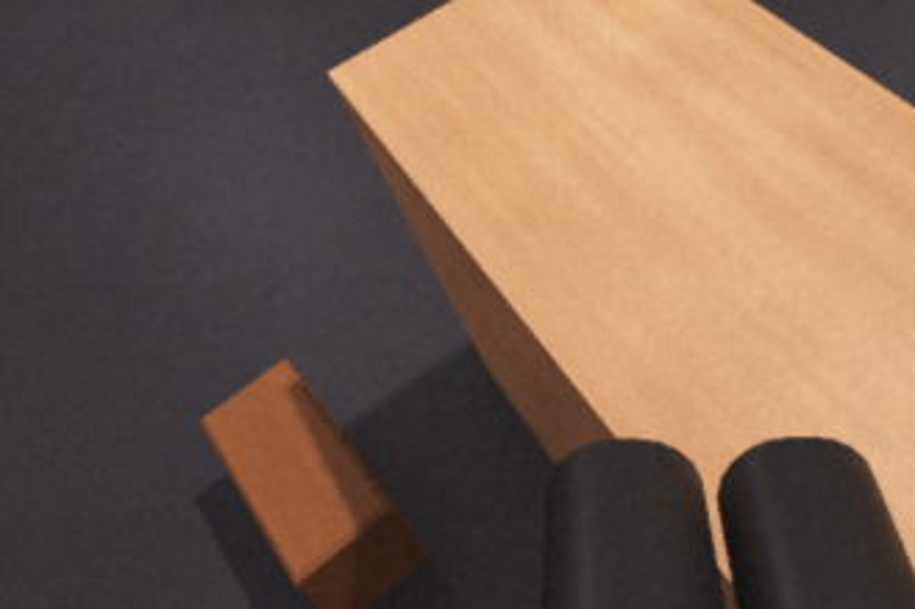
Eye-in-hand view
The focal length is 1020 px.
For this image, determine the depth of the block seen at (835, 307).
11 cm

For this image, determine the depth of the block seen at (312, 493).
18 cm

For this image, determine the depth of the spot at pixel (705, 337).
11 cm

Operator question: is the block seen at (835, 307) on the right of the gripper?
yes

alignment move for the block seen at (312, 493)?
left: 6 cm, down: 7 cm

